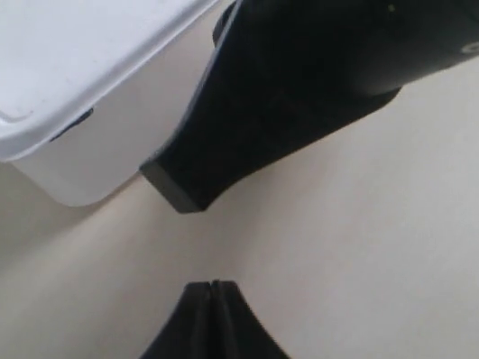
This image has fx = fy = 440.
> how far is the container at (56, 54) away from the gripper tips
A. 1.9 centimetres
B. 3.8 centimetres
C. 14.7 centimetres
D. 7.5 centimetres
C
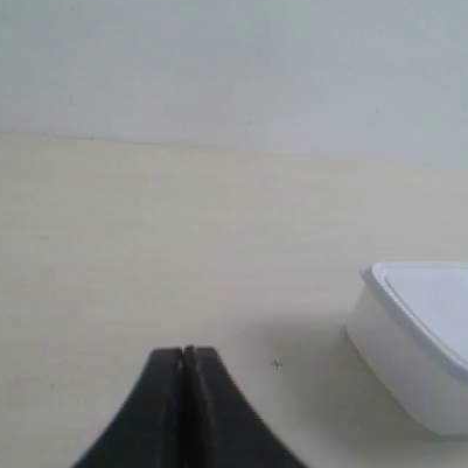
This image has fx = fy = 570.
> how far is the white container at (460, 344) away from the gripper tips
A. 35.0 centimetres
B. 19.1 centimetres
A
